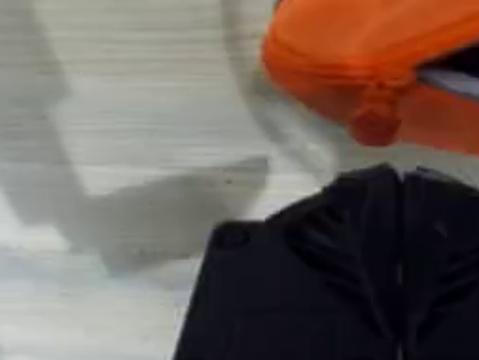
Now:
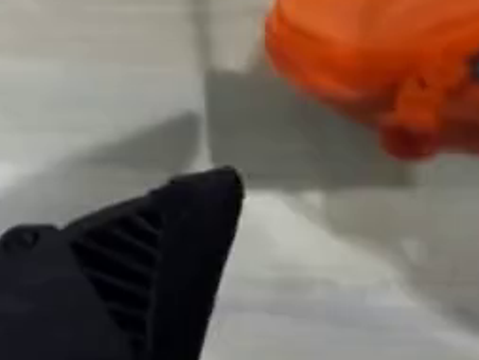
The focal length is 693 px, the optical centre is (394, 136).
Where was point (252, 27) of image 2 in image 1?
[251, 48]
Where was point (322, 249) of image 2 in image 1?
hidden
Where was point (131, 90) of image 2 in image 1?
[151, 102]
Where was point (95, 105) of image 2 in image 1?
[121, 115]
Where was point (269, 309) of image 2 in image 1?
hidden
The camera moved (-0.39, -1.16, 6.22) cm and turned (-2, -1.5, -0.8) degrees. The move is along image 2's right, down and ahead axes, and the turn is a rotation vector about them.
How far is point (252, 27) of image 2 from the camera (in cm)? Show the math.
Match in image 1: (251, 48)
Lens distortion: small
With the camera's turn undone = (251, 48) rotated by (2, 1.5, 0.8) degrees = (271, 22)
Parallax in x = 271 - 252 = 19 px
Pixels from centre = 271 - 394 = -123 px
Depth = (focal length · move right - pixels from centre · move ahead) / parallax = (693 · (-0.39) - (-123) · 6.22) / 19 = (-270.27 - (-765.06)) / 19 = 494.79 / 19 = 26.0 cm
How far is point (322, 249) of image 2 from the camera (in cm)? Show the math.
Match in image 1: hidden, so can't triangulate
Estimated depth ≈ 29.4 cm
